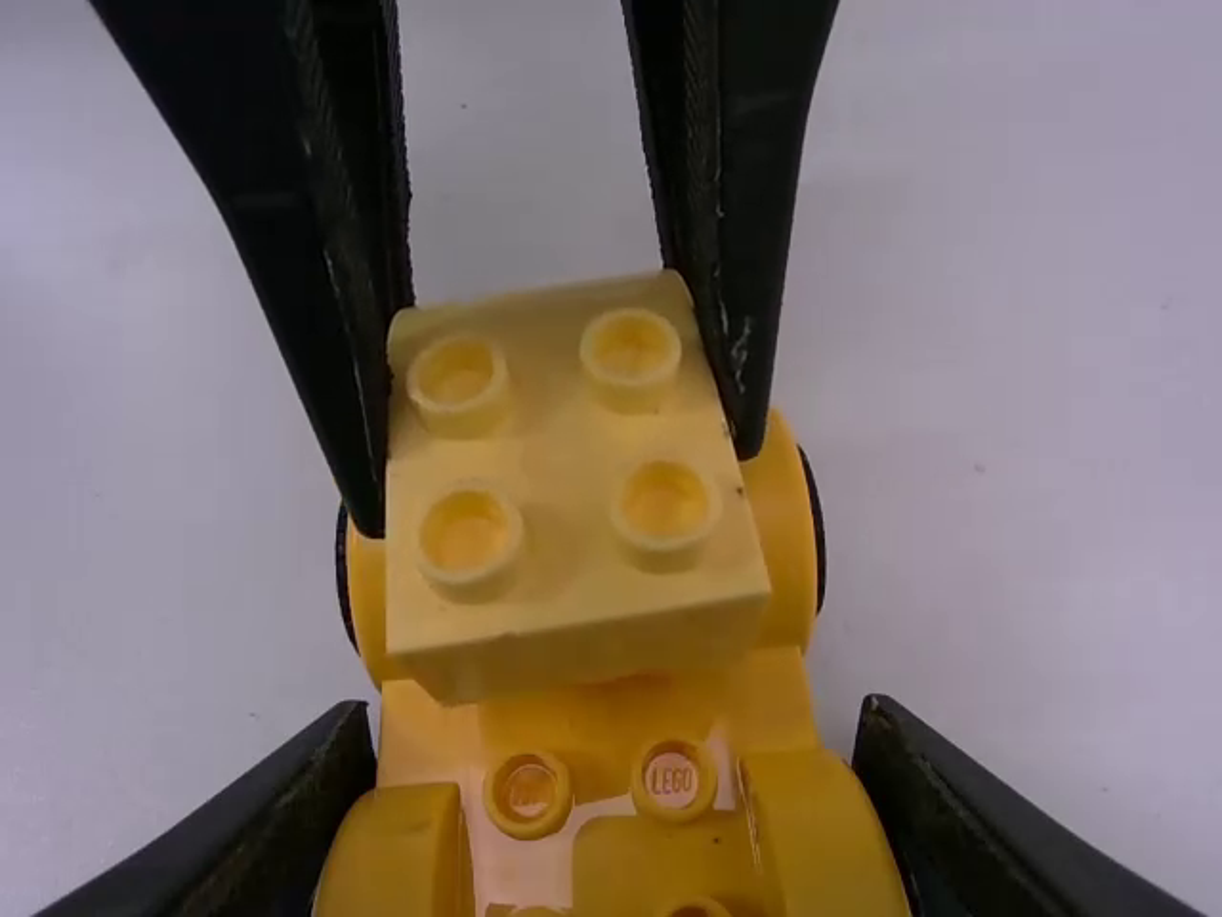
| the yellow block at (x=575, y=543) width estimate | 35 mm |
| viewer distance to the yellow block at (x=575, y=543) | 72 mm |
